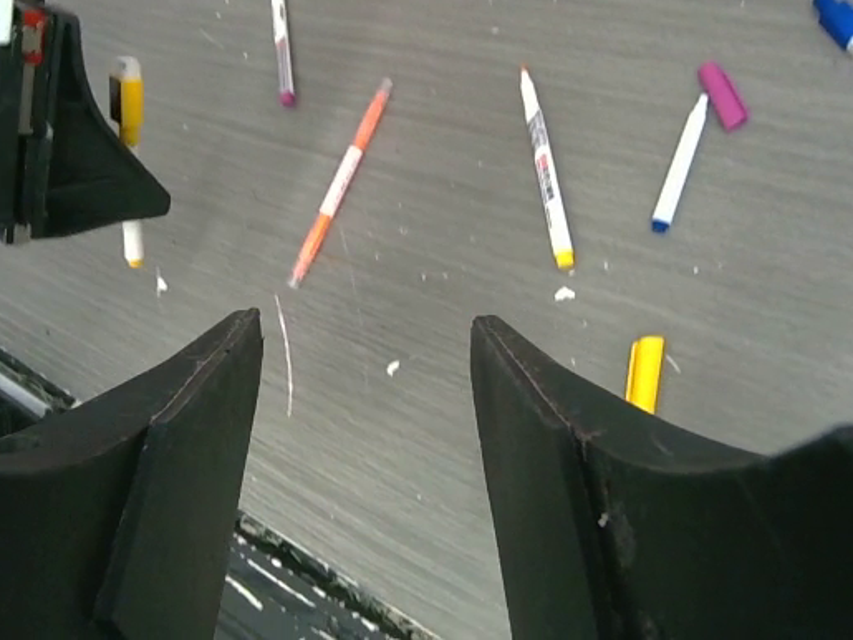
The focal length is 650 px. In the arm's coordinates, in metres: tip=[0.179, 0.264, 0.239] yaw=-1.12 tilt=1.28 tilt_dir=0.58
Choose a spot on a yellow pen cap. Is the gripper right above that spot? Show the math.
Yellow pen cap: at (645, 357)
Going straight down, the gripper lands at: (534, 430)
Error right in the picture ≈ 0.060 m
Error up in the picture ≈ 0.032 m
Picture right, in the arm's axes = (cos(yaw), sin(yaw)) = (cos(-1.12), sin(-1.12)) = (0.436, -0.900)
Picture up, in the arm's axes = (-sin(yaw), cos(yaw)) = (0.900, 0.436)
Move = error right * picture right + error up * picture up = 0.060 * (0.436, -0.900) + 0.032 * (0.900, 0.436) = (0.055, -0.040) m
Goal = tip + move = (0.179, 0.264) + (0.055, -0.040) = (0.234, 0.224) m
Distance to move = sqrt(0.055^2 + (-0.040)^2) = 0.068 m
Lined up (within 0.02 m)? 0.068 >= 0.02, so no
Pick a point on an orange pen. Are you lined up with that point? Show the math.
Orange pen: at (346, 168)
Going straight down, the gripper lands at: (534, 430)
Error right in the picture ≈ -0.104 m
Error up in the picture ≈ 0.170 m
Picture right, in the arm's axes = (cos(yaw), sin(yaw)) = (cos(-1.12), sin(-1.12)) = (0.436, -0.900)
Picture up, in the arm's axes = (-sin(yaw), cos(yaw)) = (0.900, 0.436)
Move = error right * picture right + error up * picture up = -0.104 * (0.436, -0.900) + 0.170 * (0.900, 0.436) = (0.108, 0.168) m
Goal = tip + move = (0.179, 0.264) + (0.108, 0.168) = (0.287, 0.432) m
Distance to move = sqrt(0.108^2 + 0.168^2) = 0.200 m
Lined up (within 0.02 m)? 0.200 >= 0.02, so no
